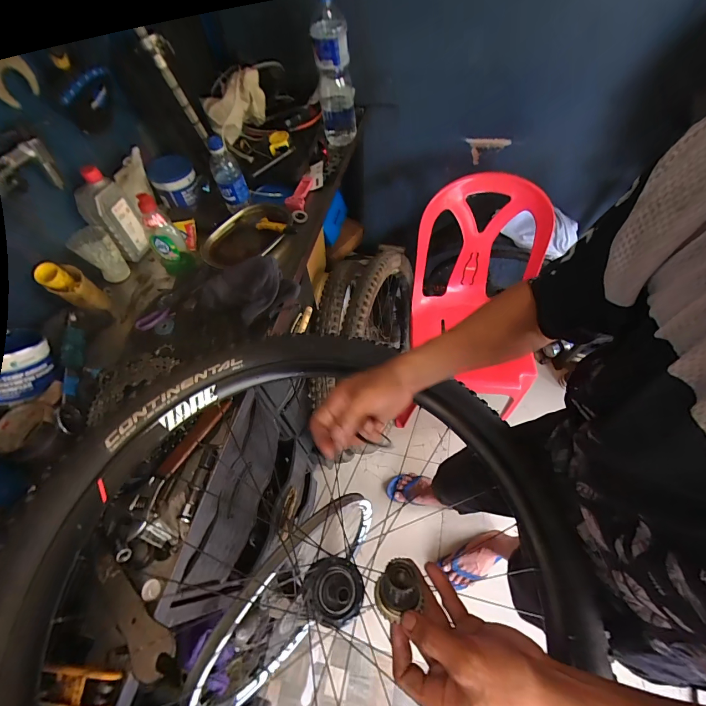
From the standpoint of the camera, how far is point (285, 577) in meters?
0.86

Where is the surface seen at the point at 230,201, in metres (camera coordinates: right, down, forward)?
(-0.289, -0.358, 0.796)

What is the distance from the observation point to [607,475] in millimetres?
309

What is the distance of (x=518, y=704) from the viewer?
0.855ft

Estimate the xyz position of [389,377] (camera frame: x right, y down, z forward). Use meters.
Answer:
(0.043, 0.029, 0.394)

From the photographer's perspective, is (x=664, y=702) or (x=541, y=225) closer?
(x=664, y=702)

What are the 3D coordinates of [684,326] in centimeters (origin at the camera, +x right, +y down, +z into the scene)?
(20.7, -1.6, 21.0)

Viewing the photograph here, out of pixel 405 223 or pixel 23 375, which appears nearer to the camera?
pixel 23 375

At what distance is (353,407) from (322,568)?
0.680ft

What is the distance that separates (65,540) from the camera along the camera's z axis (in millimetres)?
369

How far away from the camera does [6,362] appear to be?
1.633 feet

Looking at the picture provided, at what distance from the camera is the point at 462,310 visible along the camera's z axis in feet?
3.88

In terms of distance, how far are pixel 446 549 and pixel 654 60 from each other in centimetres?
152.1

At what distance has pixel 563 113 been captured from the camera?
99.1cm

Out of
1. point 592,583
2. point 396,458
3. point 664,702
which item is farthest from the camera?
point 396,458

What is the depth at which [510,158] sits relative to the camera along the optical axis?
1083 millimetres

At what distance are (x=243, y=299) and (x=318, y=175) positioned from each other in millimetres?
463

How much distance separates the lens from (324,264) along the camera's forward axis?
1.22 meters

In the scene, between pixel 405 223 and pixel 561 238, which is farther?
pixel 405 223

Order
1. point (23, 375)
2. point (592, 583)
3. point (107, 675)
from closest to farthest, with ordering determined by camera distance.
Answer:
point (107, 675), point (592, 583), point (23, 375)

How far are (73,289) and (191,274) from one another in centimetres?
19.9

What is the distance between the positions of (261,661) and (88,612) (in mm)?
763

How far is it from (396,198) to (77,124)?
970 millimetres
